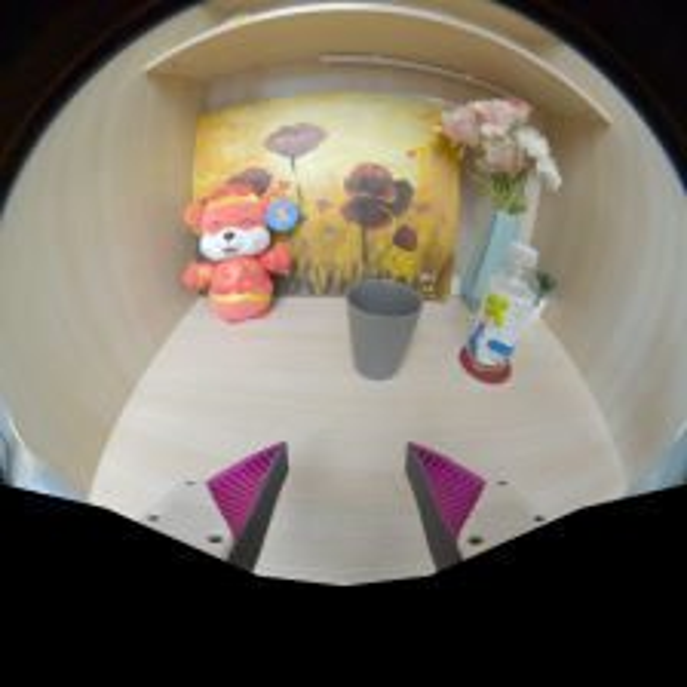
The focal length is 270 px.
Query: Need to know how long the grey cup @ <391, 323> is before moving on.
A. 7.0 centimetres B. 12.4 centimetres
Result: B
Query: The grey cup @ <391, 323> width?
A. 3.9 centimetres B. 6.6 centimetres
Result: B
Query: what is distance between the orange plush toy @ <231, 219> and the tiny potted plant @ <544, 283>
A. 58.4 centimetres B. 41.2 centimetres C. 82.6 centimetres
Result: A
